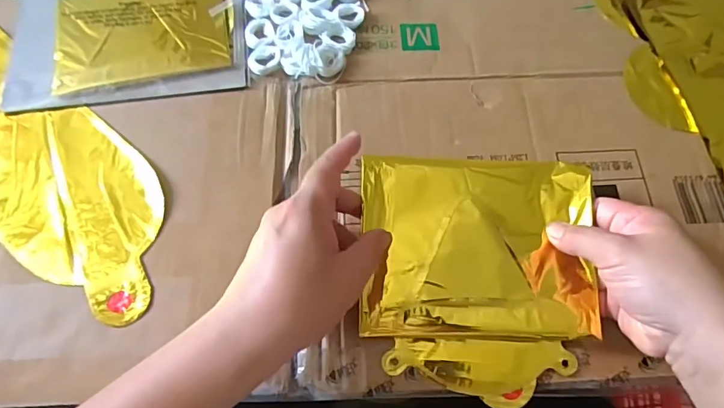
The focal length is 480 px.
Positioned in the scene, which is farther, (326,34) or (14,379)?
(326,34)

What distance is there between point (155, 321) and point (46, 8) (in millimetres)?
322

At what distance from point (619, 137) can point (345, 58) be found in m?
0.237

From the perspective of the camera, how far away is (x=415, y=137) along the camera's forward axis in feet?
1.257

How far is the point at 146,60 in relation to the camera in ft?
1.371

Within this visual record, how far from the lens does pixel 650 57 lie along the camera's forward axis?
0.405 meters

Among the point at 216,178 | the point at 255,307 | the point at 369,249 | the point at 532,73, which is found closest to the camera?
the point at 255,307

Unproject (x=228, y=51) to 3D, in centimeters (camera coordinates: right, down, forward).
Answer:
(-11.5, -13.3, 42.3)

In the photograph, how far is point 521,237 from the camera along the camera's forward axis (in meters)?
0.322

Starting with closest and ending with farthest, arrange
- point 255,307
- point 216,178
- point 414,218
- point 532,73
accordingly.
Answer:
1. point 255,307
2. point 414,218
3. point 216,178
4. point 532,73

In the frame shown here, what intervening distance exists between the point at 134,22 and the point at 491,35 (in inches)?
12.66

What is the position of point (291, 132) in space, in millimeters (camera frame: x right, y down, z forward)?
(-57, -58, 392)

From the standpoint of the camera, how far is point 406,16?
443 millimetres

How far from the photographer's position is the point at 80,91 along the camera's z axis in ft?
1.336

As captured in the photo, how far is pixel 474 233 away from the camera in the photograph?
0.323 meters

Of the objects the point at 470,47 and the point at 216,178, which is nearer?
the point at 216,178

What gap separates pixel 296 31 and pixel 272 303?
0.899 feet

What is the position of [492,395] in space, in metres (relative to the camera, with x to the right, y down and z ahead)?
(0.085, 0.124, 0.305)

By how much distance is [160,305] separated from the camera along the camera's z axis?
0.334m

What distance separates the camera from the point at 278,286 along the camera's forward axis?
255mm

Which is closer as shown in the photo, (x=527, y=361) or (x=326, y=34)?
(x=527, y=361)

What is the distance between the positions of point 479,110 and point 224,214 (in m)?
0.220

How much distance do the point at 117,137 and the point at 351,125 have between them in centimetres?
18.5
